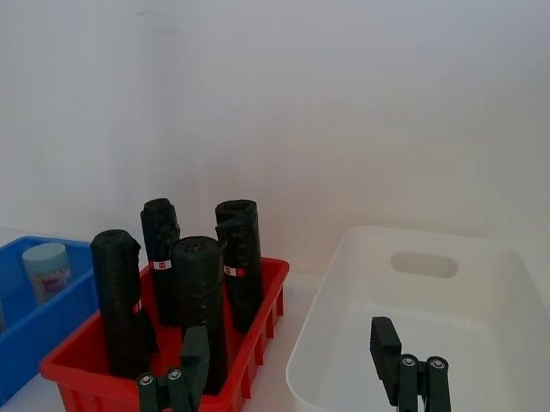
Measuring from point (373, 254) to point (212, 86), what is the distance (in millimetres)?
315

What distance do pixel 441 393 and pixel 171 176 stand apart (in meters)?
0.556

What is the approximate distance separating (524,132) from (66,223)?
2.400 feet

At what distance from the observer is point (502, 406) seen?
36.6 centimetres

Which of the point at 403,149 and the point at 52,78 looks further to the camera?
the point at 52,78

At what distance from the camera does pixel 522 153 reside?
1.522 feet

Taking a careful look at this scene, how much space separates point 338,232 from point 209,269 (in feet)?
0.912

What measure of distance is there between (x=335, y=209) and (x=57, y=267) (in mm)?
378

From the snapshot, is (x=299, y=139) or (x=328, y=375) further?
(x=299, y=139)

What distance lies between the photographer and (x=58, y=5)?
1.895ft

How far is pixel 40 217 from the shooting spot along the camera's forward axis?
741 millimetres

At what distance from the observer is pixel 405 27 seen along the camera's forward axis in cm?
45.6

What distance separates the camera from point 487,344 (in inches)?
17.31

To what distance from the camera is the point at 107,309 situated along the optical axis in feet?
1.235

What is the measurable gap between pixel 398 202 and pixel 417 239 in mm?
64

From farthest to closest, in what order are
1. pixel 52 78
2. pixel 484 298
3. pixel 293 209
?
pixel 52 78
pixel 293 209
pixel 484 298

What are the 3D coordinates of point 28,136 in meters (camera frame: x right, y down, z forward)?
(-0.418, -0.119, 0.678)

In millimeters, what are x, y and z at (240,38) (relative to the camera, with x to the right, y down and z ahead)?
(-45, -218, 520)

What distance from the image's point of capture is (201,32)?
21.00 inches

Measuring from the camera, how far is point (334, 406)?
38.0 cm

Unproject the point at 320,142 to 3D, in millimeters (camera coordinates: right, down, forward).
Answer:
(61, -86, 537)

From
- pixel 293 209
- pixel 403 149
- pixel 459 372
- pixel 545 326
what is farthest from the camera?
pixel 293 209

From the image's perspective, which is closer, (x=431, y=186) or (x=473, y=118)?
(x=473, y=118)
